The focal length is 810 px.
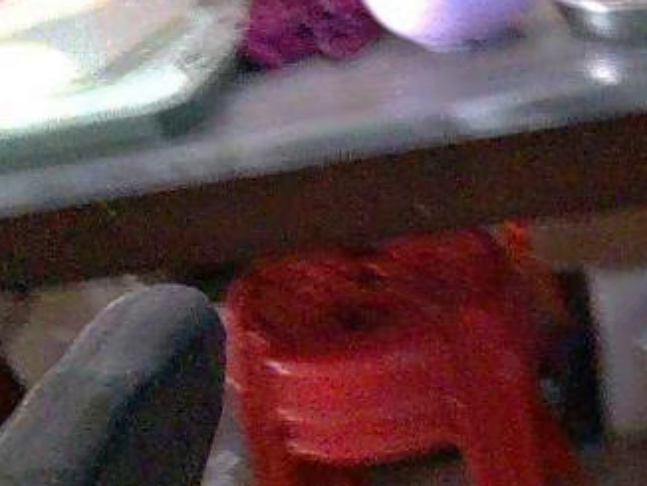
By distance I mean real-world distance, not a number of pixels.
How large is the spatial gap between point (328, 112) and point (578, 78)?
0.504ft

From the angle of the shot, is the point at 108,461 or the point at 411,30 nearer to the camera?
the point at 108,461

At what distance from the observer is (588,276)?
104.7 centimetres

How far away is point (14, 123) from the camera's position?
0.548 metres

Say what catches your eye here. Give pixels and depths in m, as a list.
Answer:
- red plastic stool (386, 411): 0.736 m
- dark red crumpled cloth (298, 14): 0.625 m
- white rectangular box (88, 14): 0.586 m

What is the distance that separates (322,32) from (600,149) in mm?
245

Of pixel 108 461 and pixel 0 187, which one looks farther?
pixel 0 187

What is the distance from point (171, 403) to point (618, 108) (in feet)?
1.316

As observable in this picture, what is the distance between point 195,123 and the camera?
0.537m

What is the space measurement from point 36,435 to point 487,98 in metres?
0.423

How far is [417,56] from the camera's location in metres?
0.564

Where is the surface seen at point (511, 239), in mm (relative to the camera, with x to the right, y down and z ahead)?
(246, -5, 1033)

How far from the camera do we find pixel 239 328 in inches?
32.09

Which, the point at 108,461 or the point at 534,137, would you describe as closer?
the point at 108,461

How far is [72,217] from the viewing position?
21.22 inches

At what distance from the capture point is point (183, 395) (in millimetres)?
87

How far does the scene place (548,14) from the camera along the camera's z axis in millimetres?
569

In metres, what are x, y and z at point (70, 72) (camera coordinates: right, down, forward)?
(-0.173, -0.118, 0.596)
